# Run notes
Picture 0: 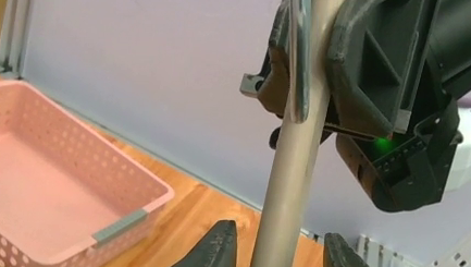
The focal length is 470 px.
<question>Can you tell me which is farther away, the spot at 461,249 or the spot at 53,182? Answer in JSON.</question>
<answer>{"value": "spot at 53,182"}</answer>
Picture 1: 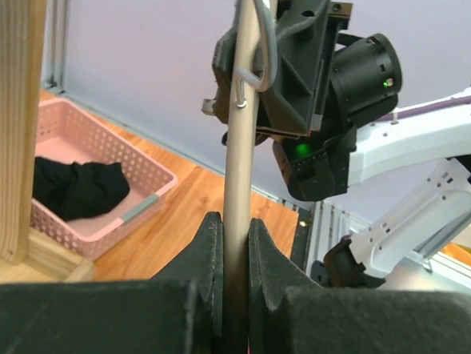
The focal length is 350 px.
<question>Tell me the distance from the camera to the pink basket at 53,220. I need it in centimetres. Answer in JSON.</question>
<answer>{"value_cm": 47.6}</answer>
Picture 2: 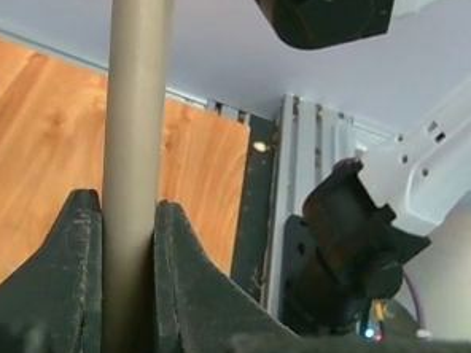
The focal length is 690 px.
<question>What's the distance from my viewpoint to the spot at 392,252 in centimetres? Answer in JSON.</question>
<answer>{"value_cm": 53.9}</answer>
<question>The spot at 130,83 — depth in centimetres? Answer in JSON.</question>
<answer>{"value_cm": 12.1}</answer>
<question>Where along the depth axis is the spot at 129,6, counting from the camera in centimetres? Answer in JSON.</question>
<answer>{"value_cm": 11.8}</answer>
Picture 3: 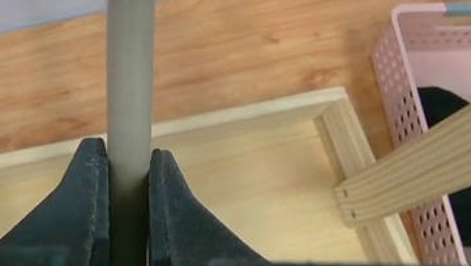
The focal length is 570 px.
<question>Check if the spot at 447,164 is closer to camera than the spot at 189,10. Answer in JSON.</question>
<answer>{"value": true}</answer>
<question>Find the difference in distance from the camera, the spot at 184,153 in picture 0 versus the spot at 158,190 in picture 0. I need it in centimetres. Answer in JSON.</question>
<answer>{"value_cm": 28.2}</answer>
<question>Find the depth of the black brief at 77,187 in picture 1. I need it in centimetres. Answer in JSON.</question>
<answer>{"value_cm": 55.0}</answer>
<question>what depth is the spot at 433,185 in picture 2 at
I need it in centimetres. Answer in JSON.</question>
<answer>{"value_cm": 50.4}</answer>
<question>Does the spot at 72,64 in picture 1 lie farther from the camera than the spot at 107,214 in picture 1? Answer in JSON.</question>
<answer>{"value": true}</answer>
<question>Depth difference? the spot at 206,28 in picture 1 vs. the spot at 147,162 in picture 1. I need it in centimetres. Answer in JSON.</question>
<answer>{"value_cm": 10.2}</answer>
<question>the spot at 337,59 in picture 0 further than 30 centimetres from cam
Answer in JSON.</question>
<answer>{"value": false}</answer>
